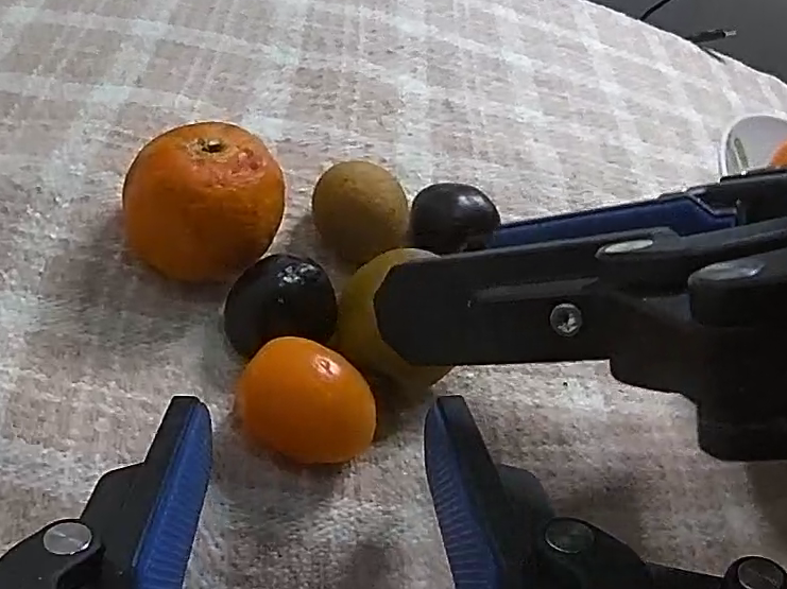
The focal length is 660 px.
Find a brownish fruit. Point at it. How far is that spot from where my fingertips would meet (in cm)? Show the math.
Where the fingertips would meet: at (318, 416), depth ≈ 13.1 cm
Brownish fruit: at (358, 198), depth ≈ 16.3 cm
Forward = object depth − fingertip depth = 16.3 − 13.1 = 3.2 cm
Right of the fingertips ≈ 1.0 cm
Down from the fingertips ≈ -4.7 cm
Straight-line distance = √(forward² + right² + down²) = √(3.2² + 1.0² + (-4.7)²) = 5.8 cm
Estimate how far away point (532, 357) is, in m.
0.10
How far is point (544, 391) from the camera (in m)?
0.16
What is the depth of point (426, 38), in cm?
24.8
